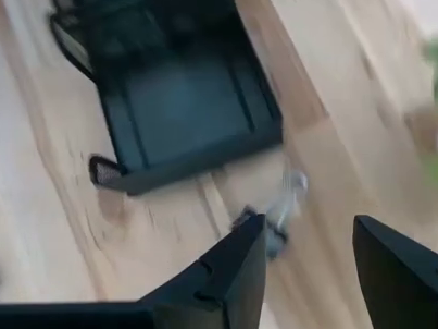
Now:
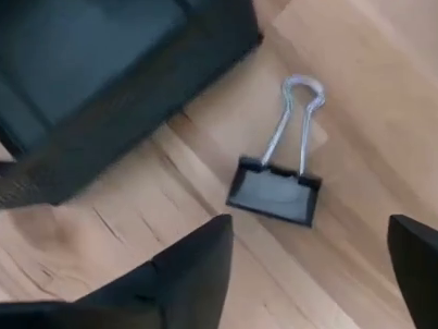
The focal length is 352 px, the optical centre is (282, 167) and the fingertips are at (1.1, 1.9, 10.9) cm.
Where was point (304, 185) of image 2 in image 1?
[278, 235]
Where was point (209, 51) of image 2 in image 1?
[250, 143]
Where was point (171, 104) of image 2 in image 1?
[218, 162]
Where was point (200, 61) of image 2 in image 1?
[243, 147]
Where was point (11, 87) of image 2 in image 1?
[132, 124]
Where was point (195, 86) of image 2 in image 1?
[235, 157]
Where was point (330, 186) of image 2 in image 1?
[293, 242]
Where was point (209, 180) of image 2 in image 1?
[222, 211]
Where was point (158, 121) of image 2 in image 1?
[205, 168]
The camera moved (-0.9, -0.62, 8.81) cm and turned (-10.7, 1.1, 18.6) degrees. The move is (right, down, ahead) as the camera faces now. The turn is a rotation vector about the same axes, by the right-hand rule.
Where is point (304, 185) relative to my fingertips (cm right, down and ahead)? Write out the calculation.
Match in image 1: (278, 235)
Lens distortion: small
With the camera's turn undone = (278, 235) rotated by (10.7, -1.1, -18.6) degrees = (282, 168)
Shift in x = 282 - 304 = -22 px
Pixels from centre = 282 - 282 = 0 px
Depth = (focal length * move right - pixels from centre * move ahead) / shift = (352 * (-0.9) - 0 * 8.81) / (-22) = (-316.8 - 0) / (-22) = -316.8 / (-22) = 14.4 cm
Right of the camera = (x - centre x) * depth / focal length = (304 - 282) * 14.4 / 352 = 0.9 cm
Down from the camera = (y - centre y) * depth / focal length = (185 - 167) * 14.4 / 352 = 0.7 cm
Offset = (right, down, depth) - fingertips = (0.9, 0.7, 14.4) - (1.1, 1.9, 10.9) = (-0.2, -1.2, 3.5) cm
Between the fingers? no
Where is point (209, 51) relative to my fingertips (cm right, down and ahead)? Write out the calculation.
Match in image 1: (250, 143)
Lens distortion: small
With the camera's turn undone = (250, 143) rotated by (10.7, -1.1, -18.6) degrees = (225, 89)
Shift in y = 89 - 51 = 38 px
Pixels from centre = 89 - 167 = -78 px
Depth = (focal length * move down - pixels from centre * move ahead) / shift = (352 * (-0.62) - (-78) * 8.81) / 38 = (-218.24 - (-687.18)) / 38 = 468.94 / 38 = 12.3 cm
Right of the camera = (x - centre x) * depth / focal length = (209 - 282) * 12.3 / 352 = -2.6 cm
Down from the camera = (y - centre y) * depth / focal length = (51 - 167) * 12.3 / 352 = -4.1 cm
Offset = (right, down, depth) - fingertips = (-2.6, -4.1, 12.3) - (1.1, 1.9, 10.9) = (-3.7, -6.0, 1.4) cm
Between the fingers? no
